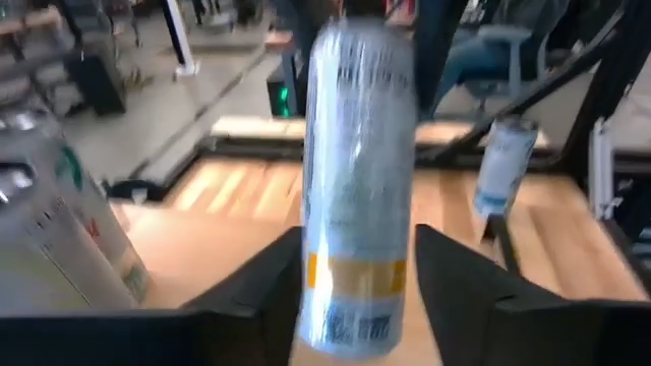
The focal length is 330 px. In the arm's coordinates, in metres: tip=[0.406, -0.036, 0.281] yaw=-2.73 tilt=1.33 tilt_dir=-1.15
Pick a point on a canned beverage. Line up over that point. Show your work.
Canned beverage: pixel (57, 273)
Spot straight below the gripper: (357, 243)
Error right in the picture: about -0.125 m
Error up in the picture: about 0.013 m (measured in the arm's xy plane; from this camera angle, the point appears below the landing spot)
Picture right, in the arm's axes = (cos(yaw), sin(yaw)) = (cos(-2.73), sin(-2.73)) = (-0.916, -0.400)
Picture up, in the arm's axes = (-sin(yaw), cos(yaw)) = (0.400, -0.916)
Move = error right * picture right + error up * picture up = -0.125 * (-0.916, -0.400) + 0.013 * (0.400, -0.916) = (0.120, 0.038) m
New position = tip + move = (0.406, -0.036) + (0.120, 0.038) = (0.526, 0.002) m
Length of the move = sqrt(0.120^2 + 0.038^2) = 0.126 m
Lined up already (within 0.02 m)? 0.126 >= 0.02, so no
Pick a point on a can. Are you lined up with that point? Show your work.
Can: pixel (514, 131)
Spot straight below the gripper: (357, 243)
Error right in the picture: about 0.224 m
Error up in the picture: about 0.311 m
Picture right, in the arm's axes = (cos(yaw), sin(yaw)) = (cos(-2.73), sin(-2.73)) = (-0.916, -0.400)
Picture up, in the arm's axes = (-sin(yaw), cos(yaw)) = (0.400, -0.916)
Move = error right * picture right + error up * picture up = 0.224 * (-0.916, -0.400) + 0.311 * (0.400, -0.916) = (-0.081, -0.374) m
New position = tip + move = (0.406, -0.036) + (-0.081, -0.374) = (0.325, -0.410) m
Length of the move = sqrt((-0.081)^2 + (-0.374)^2) = 0.383 m
Lined up (within 0.02 m)? 0.383 >= 0.02, so no
